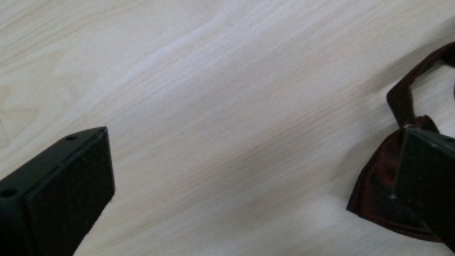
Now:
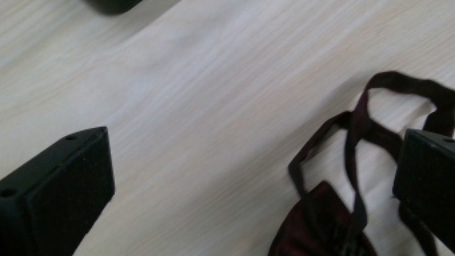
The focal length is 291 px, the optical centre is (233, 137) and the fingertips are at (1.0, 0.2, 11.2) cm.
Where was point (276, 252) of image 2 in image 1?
[367, 179]
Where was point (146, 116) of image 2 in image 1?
[235, 31]
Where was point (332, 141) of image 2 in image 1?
[440, 73]
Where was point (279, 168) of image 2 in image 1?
[376, 97]
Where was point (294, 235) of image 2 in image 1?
[389, 161]
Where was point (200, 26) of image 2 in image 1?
out of view
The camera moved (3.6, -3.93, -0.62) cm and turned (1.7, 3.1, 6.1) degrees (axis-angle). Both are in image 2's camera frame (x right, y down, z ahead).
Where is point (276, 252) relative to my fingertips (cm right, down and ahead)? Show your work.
Same point in image 1: (367, 179)
Lens distortion: small
Corrected for the turn = (367, 179) rotated by (-1.7, -3.1, -6.1) degrees = (353, 173)
Disparity in y = 173 - 252 = -79 px
Pixels from centre = 173 - 137 = 36 px
Depth = (focal length * move down - pixels from centre * move ahead) / disparity = (291 * (-3.93) - 36 * (-0.62)) / (-79) = (-1143.63 - (-22.32)) / (-79) = -1121.31 / (-79) = 14.2 cm
Right of the camera = (x - centre x) * depth / focal length = (276 - 233) * 14.2 / 291 = 2.1 cm
Down from the camera = (y - centre y) * depth / focal length = (252 - 137) * 14.2 / 291 = 5.6 cm
Offset = (right, down, depth) - fingertips = (2.1, 5.6, 14.2) - (1.0, 0.2, 11.2) = (1.1, 5.4, 3.0) cm
If I closed now, would that point be between the fingertips? no
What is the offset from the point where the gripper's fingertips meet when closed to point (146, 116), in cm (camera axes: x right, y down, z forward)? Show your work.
Same point in image 1: (235, 31)
Lens distortion: small
Corrected for the turn = (235, 31) rotated by (-1.7, -3.1, -6.1) degrees = (209, 42)
Disparity in y = 42 - 116 = -74 px
Pixels from centre = 42 - 137 = -95 px
Depth = (focal length * move down - pixels from centre * move ahead) / disparity = (291 * (-3.93) - (-95) * (-0.62)) / (-74) = (-1143.63 - 58.9) / (-74) = -1202.53 / (-74) = 16.3 cm
Right of the camera = (x - centre x) * depth / focal length = (146 - 233) * 16.3 / 291 = -4.9 cm
Down from the camera = (y - centre y) * depth / focal length = (116 - 137) * 16.3 / 291 = -1.2 cm
Offset = (right, down, depth) - fingertips = (-4.9, -1.2, 16.3) - (1.0, 0.2, 11.2) = (-5.9, -1.4, 5.1) cm
If I closed now, would that point be between the fingertips? no
